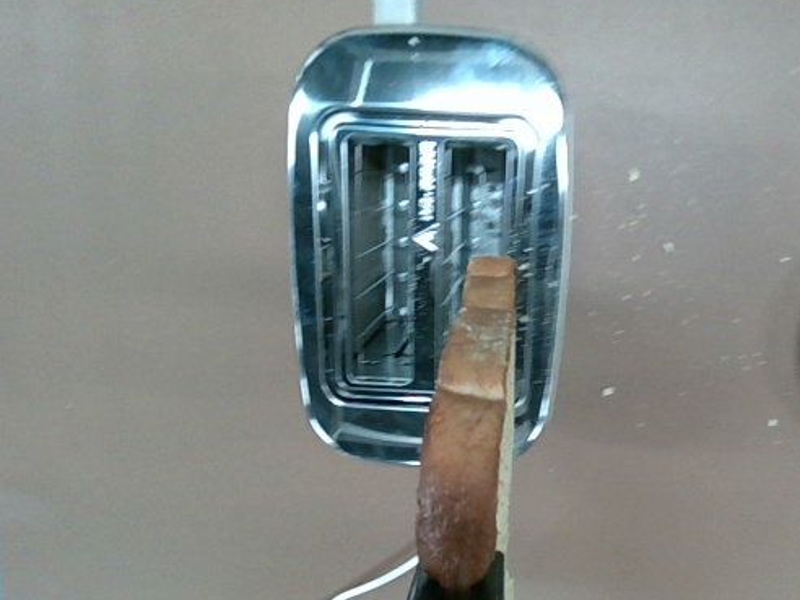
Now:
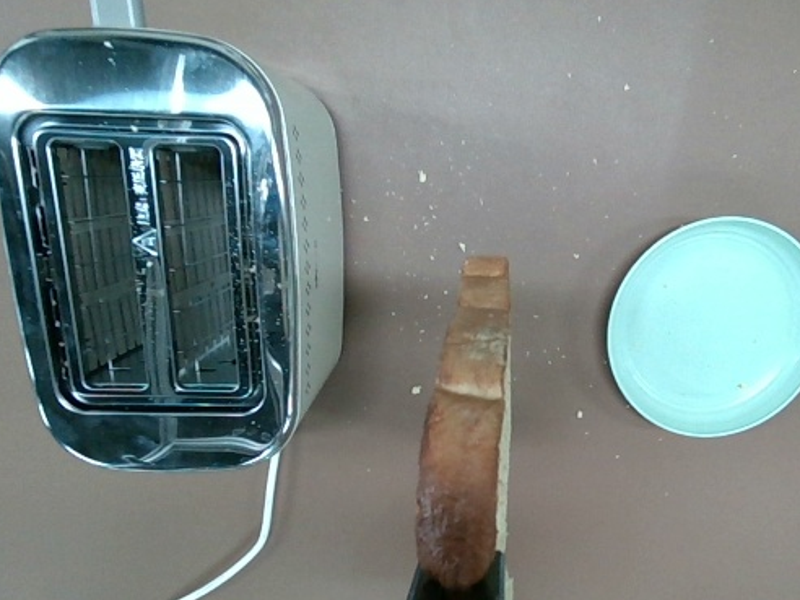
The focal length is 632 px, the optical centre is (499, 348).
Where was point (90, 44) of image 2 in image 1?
[395, 42]
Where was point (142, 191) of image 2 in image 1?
[427, 186]
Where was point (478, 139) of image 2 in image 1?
[694, 136]
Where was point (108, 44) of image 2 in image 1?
[412, 42]
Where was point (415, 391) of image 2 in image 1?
[606, 392]
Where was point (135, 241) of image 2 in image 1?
[415, 236]
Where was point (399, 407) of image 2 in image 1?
[589, 409]
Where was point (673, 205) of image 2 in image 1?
out of view
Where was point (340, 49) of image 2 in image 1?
[561, 45]
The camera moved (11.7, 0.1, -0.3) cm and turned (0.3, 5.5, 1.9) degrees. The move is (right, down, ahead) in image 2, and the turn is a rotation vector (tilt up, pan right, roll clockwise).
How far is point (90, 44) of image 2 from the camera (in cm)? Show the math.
Match in image 1: (395, 42)
Lens distortion: small
Without the rotation = (395, 42) rotated by (-0.3, -5.5, -1.9) degrees = (322, 44)
Shift in x = 322 - 90 = 232 px
Pixels from centre = 322 - 499 = -177 px
Depth = (focal length * move right - pixels from centre * move ahead) / shift = (632 * 11.7 - (-177) * (-0.3)) / 232 = (7394.4 - 53.1) / 232 = 7341.3 / 232 = 31.6 cm
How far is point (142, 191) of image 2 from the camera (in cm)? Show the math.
Match in image 1: (427, 186)
Lens distortion: small
Without the rotation = (427, 186) rotated by (-0.3, -5.5, -1.9) degrees = (359, 190)
Shift in x = 359 - 142 = 217 px
Pixels from centre = 359 - 499 = -140 px
Depth = (focal length * move right - pixels from centre * move ahead) / shift = (632 * 11.7 - (-140) * (-0.3)) / 217 = (7394.4 - 42) / 217 = 7352.4 / 217 = 33.9 cm
